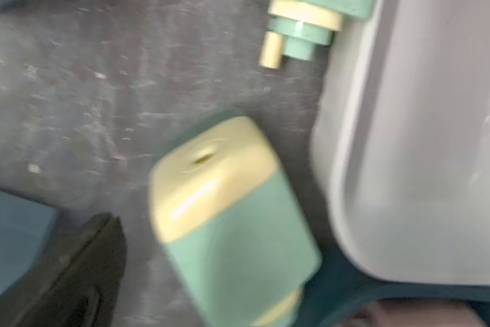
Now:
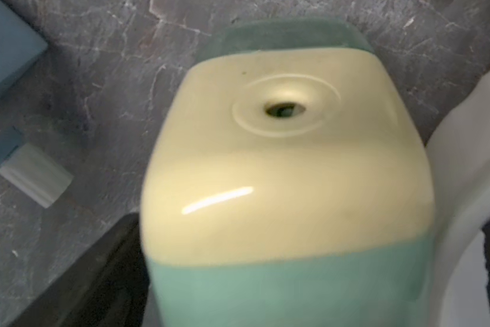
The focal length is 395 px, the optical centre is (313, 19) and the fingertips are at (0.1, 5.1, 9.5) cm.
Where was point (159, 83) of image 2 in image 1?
[133, 198]
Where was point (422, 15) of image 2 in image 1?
[271, 82]
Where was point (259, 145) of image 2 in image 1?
[199, 178]
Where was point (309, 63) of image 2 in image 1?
[210, 135]
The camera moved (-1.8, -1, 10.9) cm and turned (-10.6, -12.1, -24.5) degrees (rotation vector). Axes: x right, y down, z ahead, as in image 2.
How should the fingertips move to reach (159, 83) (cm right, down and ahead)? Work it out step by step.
In image 1: (133, 198)
Lens distortion: small, but non-square pixels can throw off triangulation
Depth by eye: about 14.3 cm
Right of the camera: about -5.6 cm
Down from the camera: about 2.1 cm
Offset = (right, down, depth) - fingertips = (-5.6, 2.1, 14.3) - (0.1, 5.1, 9.5) = (-5.7, -3.0, 4.8) cm
If I closed now, would that point be between the fingertips? no
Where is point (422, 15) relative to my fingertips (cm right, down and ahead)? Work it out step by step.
In image 1: (271, 82)
Lens distortion: small
Without the rotation = (271, 82) rotated by (10.6, 12.1, 24.5) degrees = (346, 5)
Shift in x = 346 - 422 = -76 px
Pixels from centre = 346 - 313 = 33 px
Depth = (focal length * move right - pixels from centre * move ahead) / shift = (395 * (-1.8) - 33 * 10.9) / (-76) = (-711 - 359.7) / (-76) = -1070.7 / (-76) = 14.1 cm
Right of the camera = (x - centre x) * depth / focal length = (422 - 313) * 14.1 / 395 = 3.9 cm
Down from the camera = (y - centre y) * depth / focal length = (15 - 19) * 14.1 / 395 = -0.1 cm
Offset = (right, down, depth) - fingertips = (3.9, -0.1, 14.1) - (0.1, 5.1, 9.5) = (3.8, -5.2, 4.6) cm
If I closed now, would that point be between the fingertips? no
